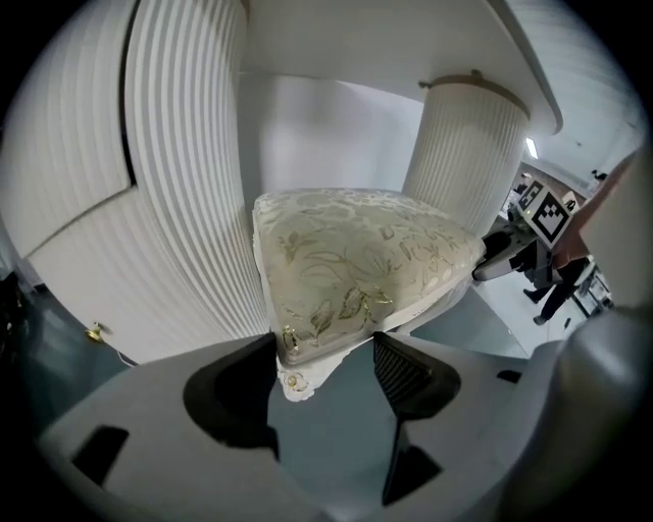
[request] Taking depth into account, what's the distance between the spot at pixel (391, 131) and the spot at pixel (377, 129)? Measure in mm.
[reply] 66 mm
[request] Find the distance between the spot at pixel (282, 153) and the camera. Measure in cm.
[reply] 46.0 cm
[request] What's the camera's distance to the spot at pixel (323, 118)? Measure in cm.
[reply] 41.2 cm
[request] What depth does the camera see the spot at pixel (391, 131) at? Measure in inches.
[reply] 18.4 in
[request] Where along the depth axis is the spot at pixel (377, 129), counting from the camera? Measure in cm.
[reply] 45.6 cm
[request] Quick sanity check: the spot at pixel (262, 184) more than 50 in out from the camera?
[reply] no
